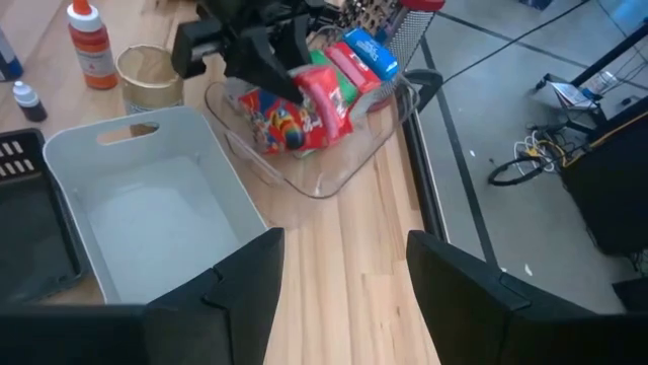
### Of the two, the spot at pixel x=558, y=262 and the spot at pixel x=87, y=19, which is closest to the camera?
The spot at pixel x=87, y=19.

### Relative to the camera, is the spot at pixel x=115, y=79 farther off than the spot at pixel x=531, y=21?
No.

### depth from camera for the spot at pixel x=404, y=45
0.46 meters.

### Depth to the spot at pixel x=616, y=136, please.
1.86 meters.

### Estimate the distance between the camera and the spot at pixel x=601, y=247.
1.94 meters.

